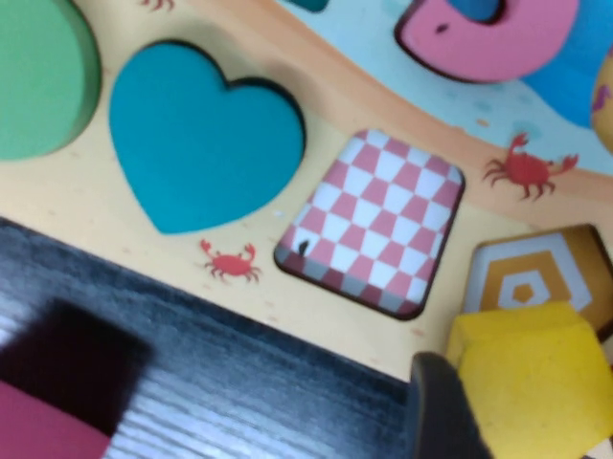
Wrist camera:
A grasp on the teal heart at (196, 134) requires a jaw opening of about 3.3 centimetres.
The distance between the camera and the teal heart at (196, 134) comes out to 10.2 centimetres.
